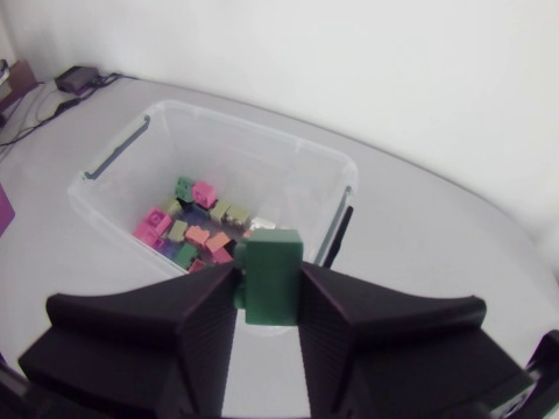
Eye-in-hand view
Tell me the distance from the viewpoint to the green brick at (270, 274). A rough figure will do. 9 centimeters
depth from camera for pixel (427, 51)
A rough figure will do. 33 centimeters
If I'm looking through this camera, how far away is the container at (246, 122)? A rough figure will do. 30 centimeters
